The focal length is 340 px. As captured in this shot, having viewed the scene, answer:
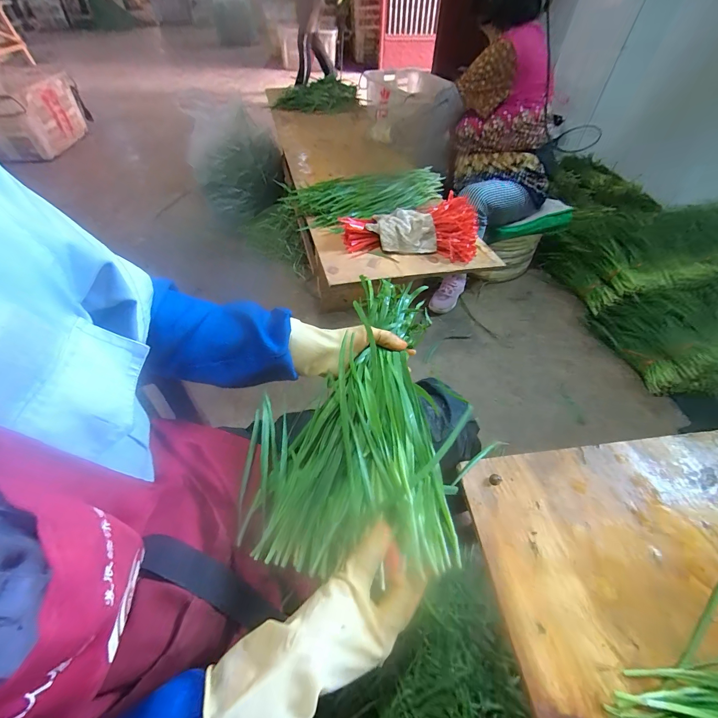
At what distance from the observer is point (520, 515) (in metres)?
0.401

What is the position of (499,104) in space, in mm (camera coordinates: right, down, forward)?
(456, -826, 1083)

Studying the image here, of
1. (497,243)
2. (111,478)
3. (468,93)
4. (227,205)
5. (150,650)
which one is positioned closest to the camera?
(111,478)

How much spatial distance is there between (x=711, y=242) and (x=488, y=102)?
41.81 inches

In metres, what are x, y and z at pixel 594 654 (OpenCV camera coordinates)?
(0.222, 0.279, 0.314)

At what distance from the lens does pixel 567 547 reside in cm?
37.8

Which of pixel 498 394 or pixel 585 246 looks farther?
pixel 585 246

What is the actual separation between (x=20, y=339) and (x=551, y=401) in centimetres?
119.2

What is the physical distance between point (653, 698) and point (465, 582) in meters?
0.475

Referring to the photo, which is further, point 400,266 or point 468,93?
point 468,93

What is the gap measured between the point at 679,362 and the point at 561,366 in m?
0.322

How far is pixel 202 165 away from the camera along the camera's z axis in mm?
1581

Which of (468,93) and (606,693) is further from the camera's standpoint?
(468,93)

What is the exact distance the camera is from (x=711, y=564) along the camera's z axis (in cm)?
36.6

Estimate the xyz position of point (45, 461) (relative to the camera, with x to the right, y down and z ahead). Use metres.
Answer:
(-0.173, 0.057, 0.187)

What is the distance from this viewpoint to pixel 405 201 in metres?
1.026

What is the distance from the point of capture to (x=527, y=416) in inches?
40.44

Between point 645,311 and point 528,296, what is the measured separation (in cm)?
39.5

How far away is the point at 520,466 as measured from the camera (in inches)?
17.27

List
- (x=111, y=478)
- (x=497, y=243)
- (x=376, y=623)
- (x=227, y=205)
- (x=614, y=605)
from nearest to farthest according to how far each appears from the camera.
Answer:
1. (x=111, y=478)
2. (x=376, y=623)
3. (x=614, y=605)
4. (x=497, y=243)
5. (x=227, y=205)

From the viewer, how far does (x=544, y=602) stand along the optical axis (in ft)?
1.129

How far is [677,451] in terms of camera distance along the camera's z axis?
0.448m

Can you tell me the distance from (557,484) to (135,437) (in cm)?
46.2
